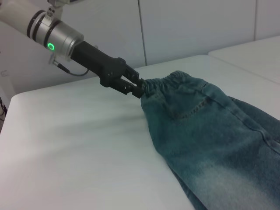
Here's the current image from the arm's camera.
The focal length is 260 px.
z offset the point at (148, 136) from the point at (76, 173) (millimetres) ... 66
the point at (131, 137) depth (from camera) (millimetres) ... 452
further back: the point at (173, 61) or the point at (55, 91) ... point at (173, 61)
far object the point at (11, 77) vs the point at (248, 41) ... point at (248, 41)
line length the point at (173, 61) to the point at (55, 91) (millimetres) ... 355
